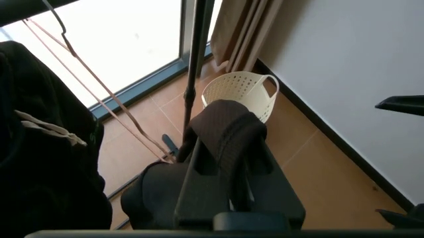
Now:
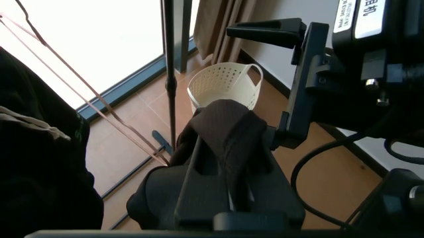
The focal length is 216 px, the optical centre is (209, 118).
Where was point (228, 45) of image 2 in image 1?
[244, 54]
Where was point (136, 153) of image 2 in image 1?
[145, 155]
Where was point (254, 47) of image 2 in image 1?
[271, 58]
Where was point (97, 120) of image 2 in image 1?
[108, 120]
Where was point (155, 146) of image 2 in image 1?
[165, 149]
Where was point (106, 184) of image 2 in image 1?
[113, 185]
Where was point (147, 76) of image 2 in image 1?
[161, 79]
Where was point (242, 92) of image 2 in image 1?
[256, 103]
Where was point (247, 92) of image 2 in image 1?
[261, 103]
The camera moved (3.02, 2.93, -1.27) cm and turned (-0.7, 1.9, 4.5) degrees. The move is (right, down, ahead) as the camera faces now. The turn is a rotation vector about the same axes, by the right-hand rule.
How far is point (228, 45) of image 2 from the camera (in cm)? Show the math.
In image 1: (244, 54)
Lens distortion: small
Without the rotation = (244, 54) rotated by (0.7, -1.9, -4.5) degrees = (232, 49)
Disparity in x = 232 − 228 = 4 px, too small to triangulate
Depth ≈ 152.5 cm
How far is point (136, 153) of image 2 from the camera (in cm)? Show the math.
In image 1: (145, 155)
Lens distortion: small
Without the rotation = (145, 155) rotated by (0.7, -1.9, -4.5) degrees = (140, 158)
Disparity in y = 158 − 153 = 5 px, too small to triangulate
Depth ≈ 132.8 cm
